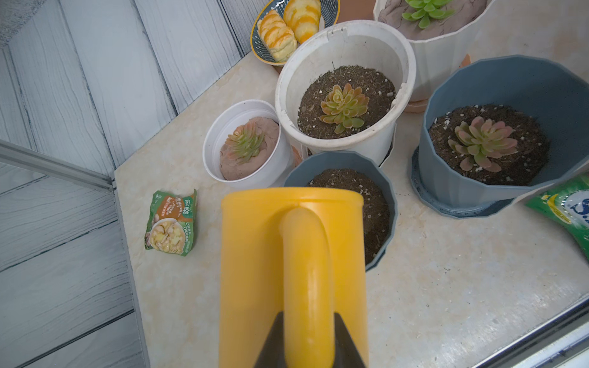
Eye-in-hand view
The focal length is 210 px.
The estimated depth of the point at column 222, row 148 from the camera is 344 millimetres.
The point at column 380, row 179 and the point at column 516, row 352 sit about 254 millimetres from each other.
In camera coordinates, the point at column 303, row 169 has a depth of 280 millimetres.
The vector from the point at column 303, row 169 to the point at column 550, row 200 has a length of 313 millimetres.
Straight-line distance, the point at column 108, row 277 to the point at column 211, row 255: 269 millimetres.
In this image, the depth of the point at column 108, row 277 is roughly 475 millimetres.
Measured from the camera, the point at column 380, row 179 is 230 millimetres away.
